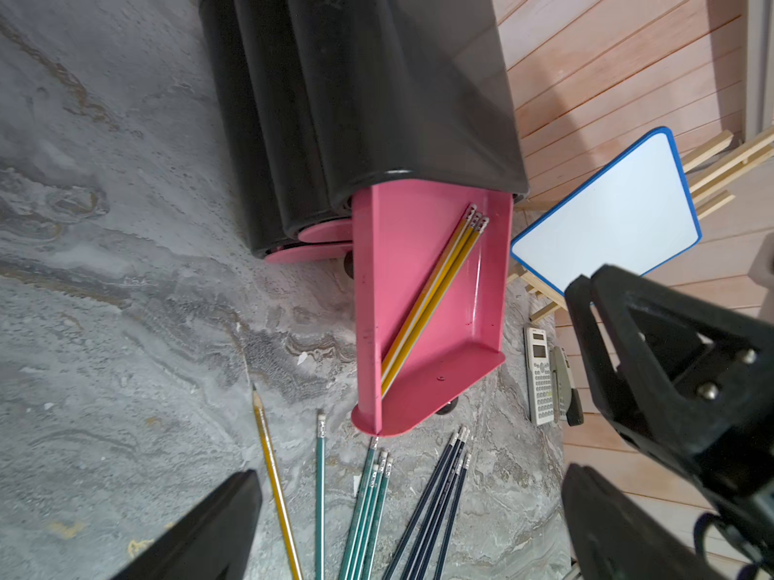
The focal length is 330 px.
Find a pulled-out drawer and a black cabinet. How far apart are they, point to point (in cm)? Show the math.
Pulled-out drawer: at (392, 251), depth ≈ 23.5 cm
Black cabinet: at (407, 100), depth ≈ 17.2 cm
Offset across the image ≈ 6.7 cm
Depth offset = 23.5 - 17.2 = 6.3 cm
Straight-line distance = sqrt(offset across the image^2 + depth offset^2) = sqrt(6.7^2 + 6.3^2) = 9.2 cm
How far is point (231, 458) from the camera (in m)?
0.249
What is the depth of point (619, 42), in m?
0.449
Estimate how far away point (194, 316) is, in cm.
24.5
